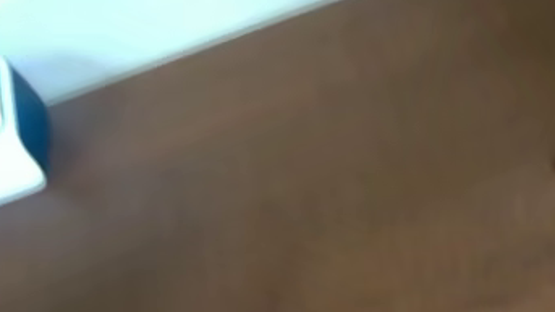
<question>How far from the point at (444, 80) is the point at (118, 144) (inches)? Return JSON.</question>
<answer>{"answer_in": 13.3}</answer>
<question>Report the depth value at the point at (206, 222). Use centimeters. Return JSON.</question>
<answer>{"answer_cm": 47.1}</answer>
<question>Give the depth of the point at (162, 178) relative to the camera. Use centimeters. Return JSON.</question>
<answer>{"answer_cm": 52.3}</answer>
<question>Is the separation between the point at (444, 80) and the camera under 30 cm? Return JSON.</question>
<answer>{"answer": false}</answer>
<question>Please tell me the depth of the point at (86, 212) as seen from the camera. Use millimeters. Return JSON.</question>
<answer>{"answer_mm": 525}</answer>
